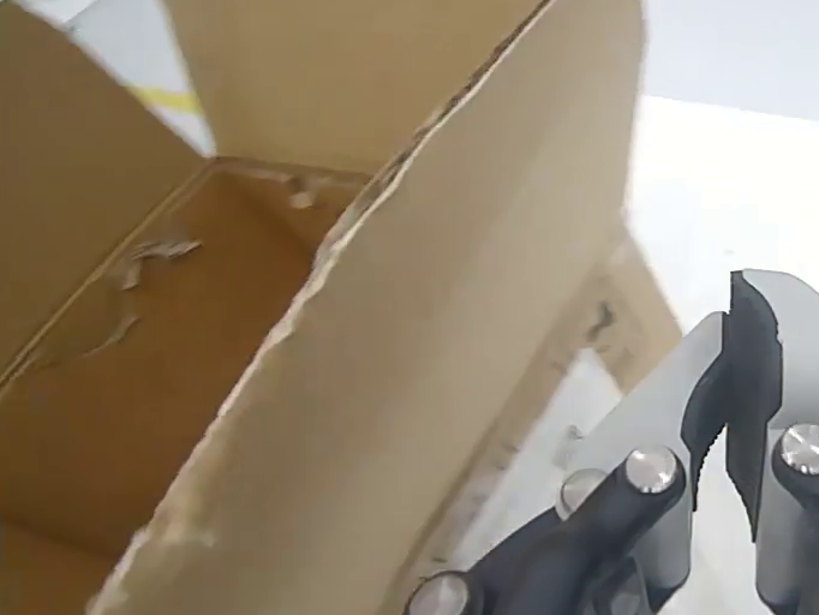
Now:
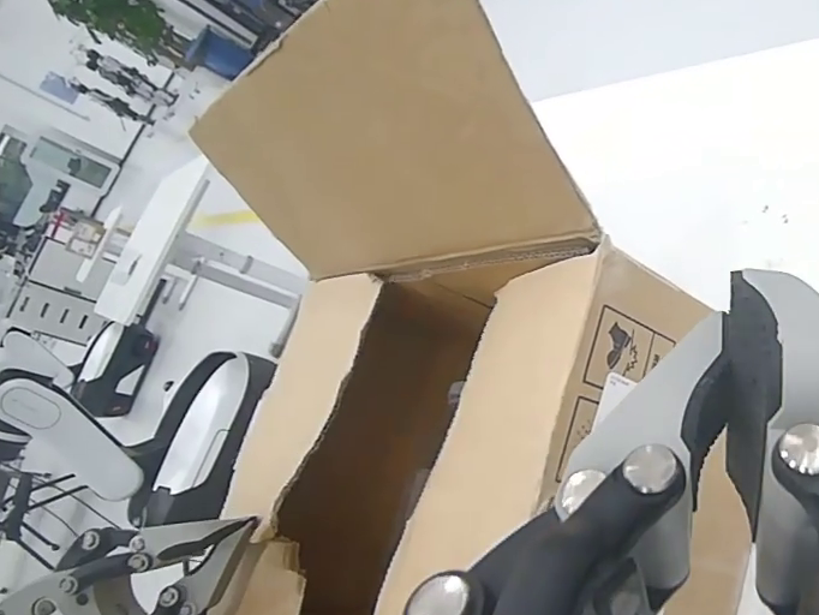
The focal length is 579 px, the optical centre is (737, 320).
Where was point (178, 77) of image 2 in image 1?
out of view
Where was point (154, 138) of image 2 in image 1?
out of view
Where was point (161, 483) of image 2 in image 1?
out of view
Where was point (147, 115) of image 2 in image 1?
out of view
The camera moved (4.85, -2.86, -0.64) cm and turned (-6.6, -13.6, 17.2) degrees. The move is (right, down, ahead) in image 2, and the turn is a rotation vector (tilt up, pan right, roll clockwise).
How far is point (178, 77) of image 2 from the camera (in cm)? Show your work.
Same point in image 1: out of view, so can't triangulate
Depth by eye ≈ 547.8 cm
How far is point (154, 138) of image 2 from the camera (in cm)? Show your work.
Same point in image 1: out of view, so can't triangulate
Depth by eye ≈ 536.2 cm
